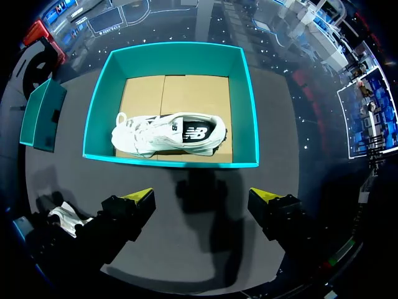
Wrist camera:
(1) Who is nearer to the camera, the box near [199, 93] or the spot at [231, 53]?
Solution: spot at [231, 53]
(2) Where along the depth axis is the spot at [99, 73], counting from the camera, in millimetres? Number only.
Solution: 377
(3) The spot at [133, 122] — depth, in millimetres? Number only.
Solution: 294
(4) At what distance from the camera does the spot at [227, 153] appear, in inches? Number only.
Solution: 14.5
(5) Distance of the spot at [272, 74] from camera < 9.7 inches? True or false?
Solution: False
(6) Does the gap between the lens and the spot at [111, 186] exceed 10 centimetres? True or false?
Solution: True
